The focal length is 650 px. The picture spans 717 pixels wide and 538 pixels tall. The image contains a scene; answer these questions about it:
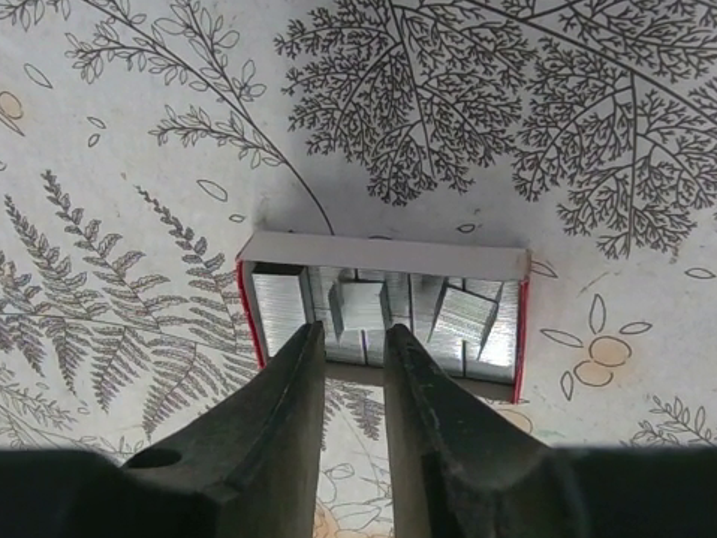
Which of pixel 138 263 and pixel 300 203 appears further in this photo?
pixel 138 263

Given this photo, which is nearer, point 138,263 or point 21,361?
point 138,263

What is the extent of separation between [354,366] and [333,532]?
8.9 cm

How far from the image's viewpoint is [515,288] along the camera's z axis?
5.64 inches

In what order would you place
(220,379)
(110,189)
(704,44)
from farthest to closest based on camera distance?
(220,379), (110,189), (704,44)

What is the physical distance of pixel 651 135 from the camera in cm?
12.5

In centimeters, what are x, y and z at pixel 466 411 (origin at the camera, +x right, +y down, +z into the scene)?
(1.5, 2.0, 9.1)

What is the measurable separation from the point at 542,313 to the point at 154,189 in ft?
0.34

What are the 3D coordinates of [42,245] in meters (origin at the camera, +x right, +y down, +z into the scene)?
(-0.094, -0.007, 0.191)

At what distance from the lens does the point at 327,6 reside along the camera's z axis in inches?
5.10

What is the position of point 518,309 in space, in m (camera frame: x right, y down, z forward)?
(0.036, 0.009, 0.147)

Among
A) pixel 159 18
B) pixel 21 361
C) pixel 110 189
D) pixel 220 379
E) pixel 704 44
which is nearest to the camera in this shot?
pixel 704 44

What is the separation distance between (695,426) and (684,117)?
80 millimetres

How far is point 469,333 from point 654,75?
0.07 meters

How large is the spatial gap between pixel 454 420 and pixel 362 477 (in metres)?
0.13

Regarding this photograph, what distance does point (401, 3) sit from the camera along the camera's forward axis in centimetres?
12.5

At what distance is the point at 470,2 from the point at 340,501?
0.16 m

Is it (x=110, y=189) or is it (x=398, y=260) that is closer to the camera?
(x=398, y=260)

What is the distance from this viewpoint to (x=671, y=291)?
0.14 metres

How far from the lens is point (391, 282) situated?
14.9 cm

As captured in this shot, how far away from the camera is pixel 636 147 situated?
12.8 centimetres

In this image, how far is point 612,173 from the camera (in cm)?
13.2

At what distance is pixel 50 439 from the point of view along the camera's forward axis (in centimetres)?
24.8
